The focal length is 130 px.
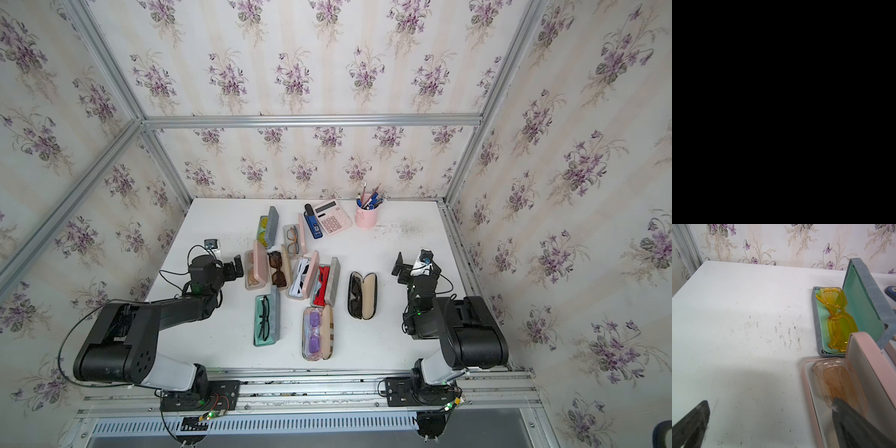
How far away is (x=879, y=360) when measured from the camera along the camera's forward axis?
0.125 meters

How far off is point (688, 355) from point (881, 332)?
0.941 ft

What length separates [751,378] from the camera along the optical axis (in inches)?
7.41

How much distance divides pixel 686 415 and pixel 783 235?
1.392 ft

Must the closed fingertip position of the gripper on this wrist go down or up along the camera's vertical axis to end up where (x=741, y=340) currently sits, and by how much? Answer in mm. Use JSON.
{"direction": "up", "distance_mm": 41}

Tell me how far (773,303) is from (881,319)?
20.1 centimetres

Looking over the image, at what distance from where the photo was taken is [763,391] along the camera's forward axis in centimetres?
17.9

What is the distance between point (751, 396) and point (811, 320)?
173 millimetres

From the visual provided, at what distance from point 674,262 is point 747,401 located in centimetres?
39.9

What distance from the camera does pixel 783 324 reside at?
0.836 ft

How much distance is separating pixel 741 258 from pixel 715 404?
1.324 feet

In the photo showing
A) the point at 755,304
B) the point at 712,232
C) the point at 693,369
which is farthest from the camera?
the point at 712,232

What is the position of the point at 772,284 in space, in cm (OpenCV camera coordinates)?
(-3.5, -13.2, 34.1)

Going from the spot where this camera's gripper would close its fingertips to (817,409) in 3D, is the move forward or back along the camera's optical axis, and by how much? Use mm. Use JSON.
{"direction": "forward", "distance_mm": 72}

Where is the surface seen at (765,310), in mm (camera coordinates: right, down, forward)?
(-43, -52, 275)

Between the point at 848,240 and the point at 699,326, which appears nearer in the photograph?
the point at 699,326

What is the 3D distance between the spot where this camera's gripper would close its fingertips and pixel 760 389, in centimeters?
9.2

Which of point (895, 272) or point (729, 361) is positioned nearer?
point (729, 361)

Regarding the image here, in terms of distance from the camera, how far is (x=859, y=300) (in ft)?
0.679

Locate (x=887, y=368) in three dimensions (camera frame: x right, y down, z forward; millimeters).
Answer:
(91, 27, 120)

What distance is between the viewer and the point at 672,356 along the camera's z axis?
0.203 metres

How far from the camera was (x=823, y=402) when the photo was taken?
175 millimetres

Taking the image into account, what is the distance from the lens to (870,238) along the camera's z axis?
1.211 feet

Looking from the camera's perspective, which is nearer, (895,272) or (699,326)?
(699,326)

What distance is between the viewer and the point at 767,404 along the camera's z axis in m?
0.170

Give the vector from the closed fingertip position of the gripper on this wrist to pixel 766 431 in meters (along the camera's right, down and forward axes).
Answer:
(-0.014, 0.060, 0.057)

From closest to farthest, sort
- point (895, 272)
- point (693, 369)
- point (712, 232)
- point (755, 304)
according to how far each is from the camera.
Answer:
1. point (693, 369)
2. point (755, 304)
3. point (712, 232)
4. point (895, 272)
